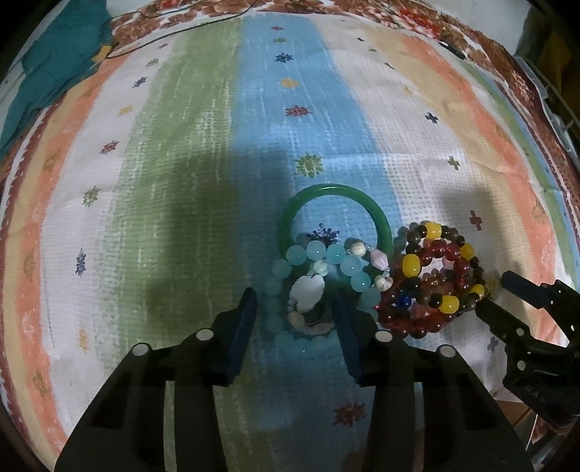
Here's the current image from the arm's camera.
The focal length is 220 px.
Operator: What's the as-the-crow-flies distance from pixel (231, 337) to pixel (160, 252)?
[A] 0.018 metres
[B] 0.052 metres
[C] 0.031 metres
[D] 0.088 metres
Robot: [D] 0.088 metres
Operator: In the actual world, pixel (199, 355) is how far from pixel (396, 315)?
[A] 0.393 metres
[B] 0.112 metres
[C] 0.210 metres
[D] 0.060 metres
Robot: [B] 0.112 metres
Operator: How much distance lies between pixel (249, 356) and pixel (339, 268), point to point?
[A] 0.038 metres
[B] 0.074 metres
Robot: [B] 0.074 metres
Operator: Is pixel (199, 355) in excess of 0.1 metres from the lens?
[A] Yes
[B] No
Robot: [B] No
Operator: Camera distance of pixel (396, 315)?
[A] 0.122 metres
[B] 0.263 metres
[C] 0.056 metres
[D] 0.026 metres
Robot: [A] 0.122 metres
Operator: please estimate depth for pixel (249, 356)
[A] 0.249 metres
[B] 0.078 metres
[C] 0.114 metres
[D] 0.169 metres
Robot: [C] 0.114 metres
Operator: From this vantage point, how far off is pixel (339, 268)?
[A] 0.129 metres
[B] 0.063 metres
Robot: [A] 0.129 metres
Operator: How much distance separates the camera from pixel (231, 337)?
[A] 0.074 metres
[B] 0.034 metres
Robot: [A] 0.074 metres
